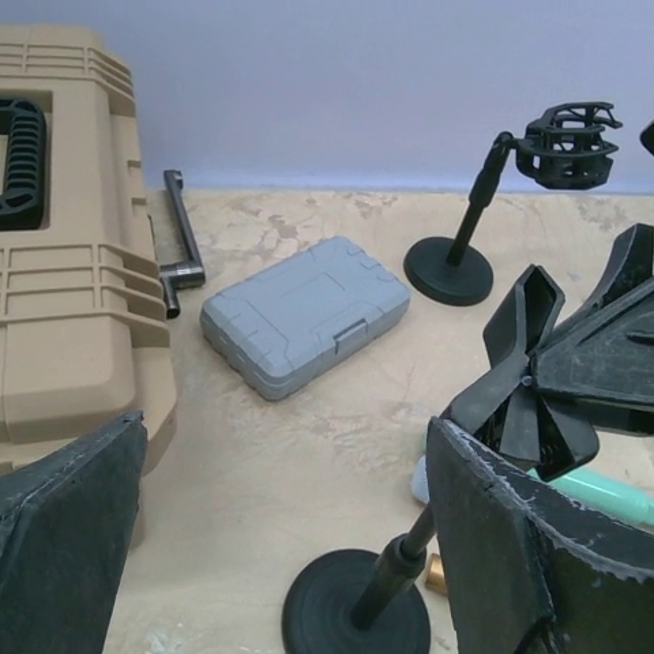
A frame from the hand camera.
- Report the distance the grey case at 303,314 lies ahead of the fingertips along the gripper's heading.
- Roughly 30.9 cm.
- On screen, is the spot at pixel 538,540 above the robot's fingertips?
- No.
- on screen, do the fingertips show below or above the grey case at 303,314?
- Below.
